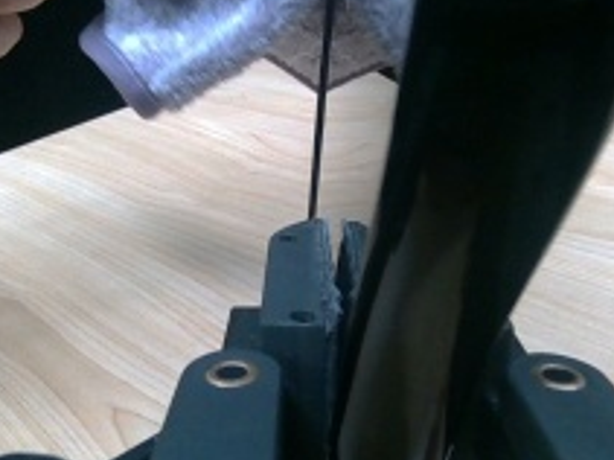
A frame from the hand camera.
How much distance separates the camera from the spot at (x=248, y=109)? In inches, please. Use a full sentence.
From where the picture was taken, the spot at (x=248, y=109) is about 20.8 in away.
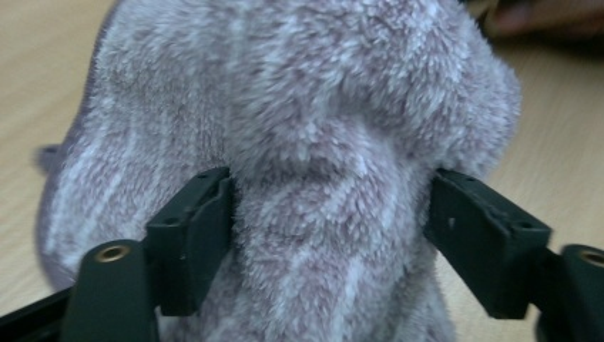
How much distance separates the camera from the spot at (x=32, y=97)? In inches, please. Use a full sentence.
From where the picture was taken, the spot at (x=32, y=97) is about 5.8 in away.
